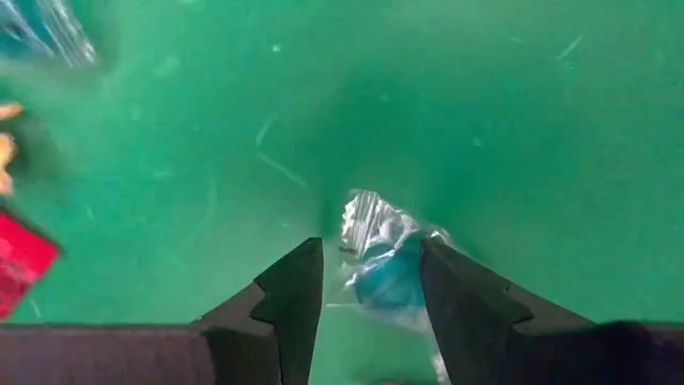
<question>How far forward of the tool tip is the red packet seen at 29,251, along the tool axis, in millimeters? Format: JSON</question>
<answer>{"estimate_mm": 18}</answer>
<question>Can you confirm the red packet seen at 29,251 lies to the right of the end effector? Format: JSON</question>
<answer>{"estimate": false}</answer>
